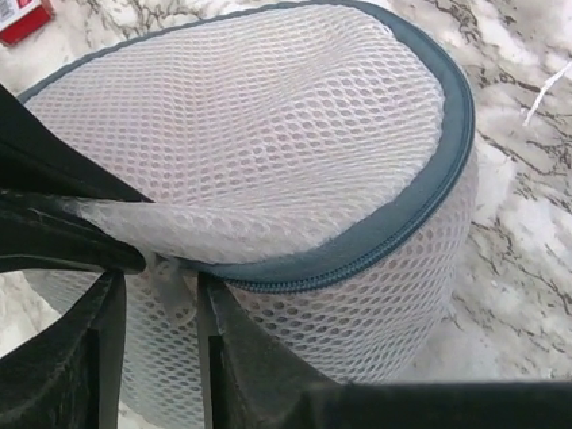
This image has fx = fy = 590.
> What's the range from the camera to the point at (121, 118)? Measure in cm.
Along the camera's viewing axis, the point at (121, 118) is 17.8 cm out.
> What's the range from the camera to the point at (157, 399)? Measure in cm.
Along the camera's viewing axis, the point at (157, 399) is 17.6 cm out.
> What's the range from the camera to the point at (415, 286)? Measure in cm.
Along the camera's viewing axis, the point at (415, 286) is 16.1 cm out.
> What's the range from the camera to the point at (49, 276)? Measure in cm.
Along the camera's viewing axis, the point at (49, 276) is 16.4 cm out.
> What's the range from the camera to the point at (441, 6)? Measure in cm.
Along the camera's viewing axis, the point at (441, 6) is 27.7 cm out.
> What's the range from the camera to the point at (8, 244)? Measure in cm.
Along the camera's viewing axis, the point at (8, 244) is 10.6 cm out.
